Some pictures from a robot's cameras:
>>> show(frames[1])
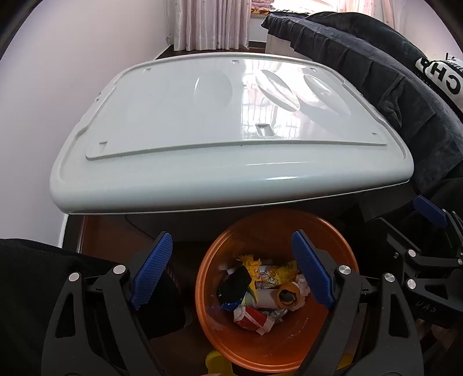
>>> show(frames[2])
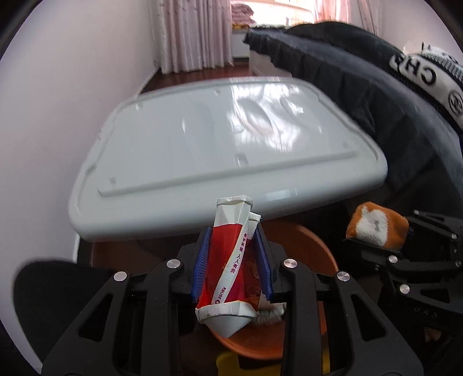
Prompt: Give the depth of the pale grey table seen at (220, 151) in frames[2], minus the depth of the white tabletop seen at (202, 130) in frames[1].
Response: 8.3cm

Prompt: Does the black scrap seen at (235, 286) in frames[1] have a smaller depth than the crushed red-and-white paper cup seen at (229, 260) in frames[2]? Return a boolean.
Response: False

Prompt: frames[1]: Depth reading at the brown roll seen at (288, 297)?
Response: 29.6cm

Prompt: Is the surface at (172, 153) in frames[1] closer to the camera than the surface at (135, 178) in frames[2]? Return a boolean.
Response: True

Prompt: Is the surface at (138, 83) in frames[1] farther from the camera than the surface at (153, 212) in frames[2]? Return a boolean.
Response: True

